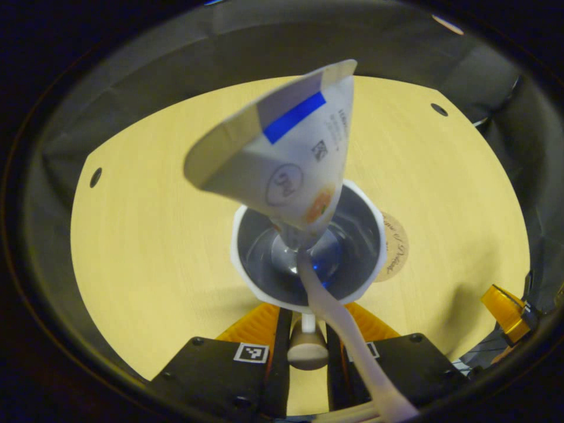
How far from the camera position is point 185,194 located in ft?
0.928

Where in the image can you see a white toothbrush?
[337, 324]

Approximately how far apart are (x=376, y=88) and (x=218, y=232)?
538mm

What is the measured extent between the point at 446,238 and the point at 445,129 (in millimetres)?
341

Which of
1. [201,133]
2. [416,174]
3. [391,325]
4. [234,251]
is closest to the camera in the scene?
[234,251]

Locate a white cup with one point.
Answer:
(308, 297)

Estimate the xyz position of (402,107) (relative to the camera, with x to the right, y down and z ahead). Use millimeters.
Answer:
(287, -303, 327)

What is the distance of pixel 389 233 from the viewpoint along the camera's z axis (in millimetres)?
240

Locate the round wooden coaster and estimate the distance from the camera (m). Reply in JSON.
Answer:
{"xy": [395, 253], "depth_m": 0.229}

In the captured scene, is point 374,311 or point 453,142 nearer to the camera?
point 374,311

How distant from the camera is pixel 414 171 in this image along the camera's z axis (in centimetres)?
26.9

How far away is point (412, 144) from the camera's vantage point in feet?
0.947

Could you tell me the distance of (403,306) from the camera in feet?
0.661

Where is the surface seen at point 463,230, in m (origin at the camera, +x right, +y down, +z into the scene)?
(0.333, 0.039, 0.225)

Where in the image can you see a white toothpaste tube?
(284, 158)

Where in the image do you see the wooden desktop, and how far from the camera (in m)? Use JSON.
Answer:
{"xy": [155, 234], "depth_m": 0.265}

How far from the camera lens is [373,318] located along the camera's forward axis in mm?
85

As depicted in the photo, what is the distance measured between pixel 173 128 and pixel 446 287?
0.656 m

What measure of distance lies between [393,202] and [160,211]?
388 millimetres

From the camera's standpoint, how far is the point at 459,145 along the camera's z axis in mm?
285

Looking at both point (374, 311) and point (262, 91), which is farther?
point (262, 91)

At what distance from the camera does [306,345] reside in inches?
2.82
